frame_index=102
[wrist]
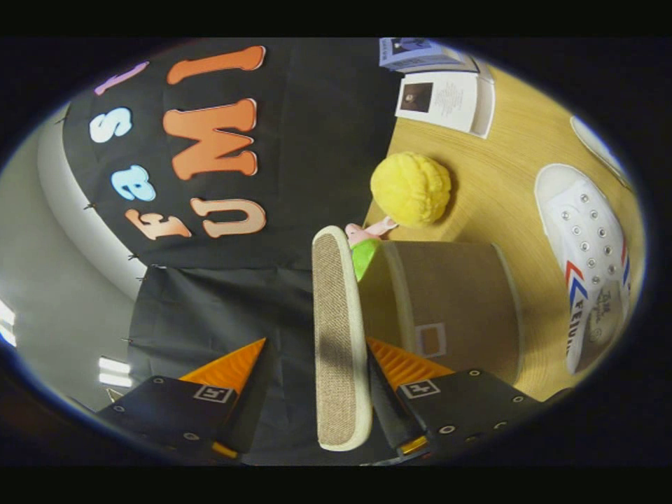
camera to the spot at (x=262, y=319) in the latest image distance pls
~40.5 in

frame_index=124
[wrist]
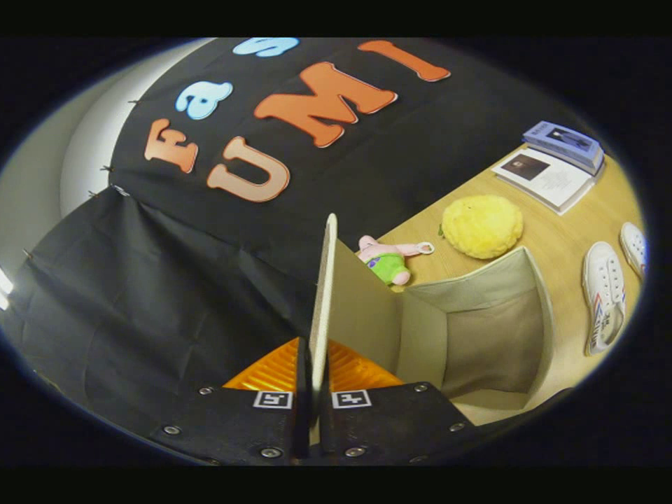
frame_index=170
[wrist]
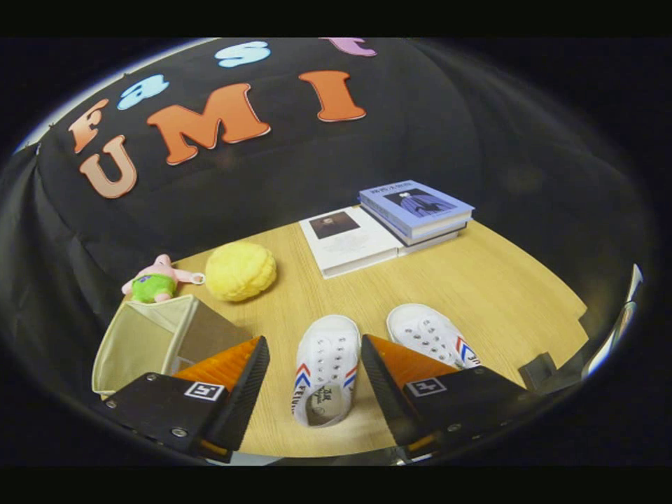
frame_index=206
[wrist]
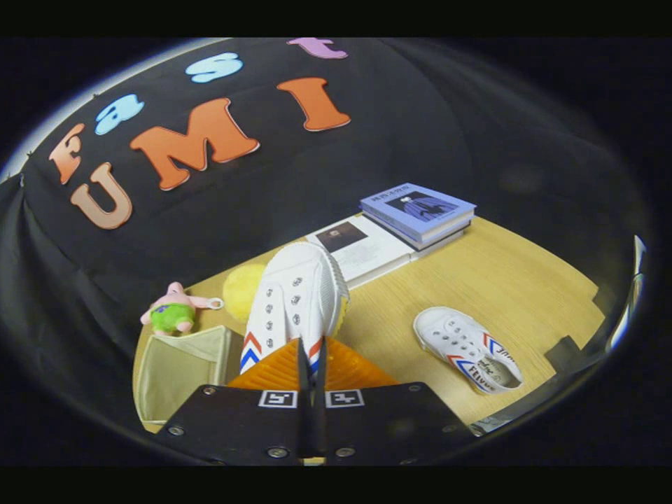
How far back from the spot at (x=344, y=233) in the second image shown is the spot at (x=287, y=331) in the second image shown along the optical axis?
~7.3 in

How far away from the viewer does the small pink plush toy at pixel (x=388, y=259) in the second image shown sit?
~20.4 in

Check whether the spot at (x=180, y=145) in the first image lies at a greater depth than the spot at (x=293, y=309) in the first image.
no

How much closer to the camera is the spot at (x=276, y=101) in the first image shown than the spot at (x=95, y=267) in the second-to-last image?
2.7 in

